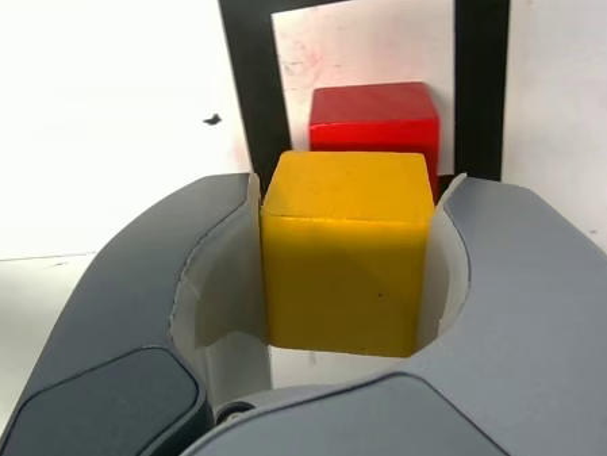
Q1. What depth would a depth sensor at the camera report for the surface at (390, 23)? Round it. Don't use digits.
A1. Seven inches

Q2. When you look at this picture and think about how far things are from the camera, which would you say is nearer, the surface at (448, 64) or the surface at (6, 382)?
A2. The surface at (448, 64)

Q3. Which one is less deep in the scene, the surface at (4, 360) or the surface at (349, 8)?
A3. The surface at (349, 8)

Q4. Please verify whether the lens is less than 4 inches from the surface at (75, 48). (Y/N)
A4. N

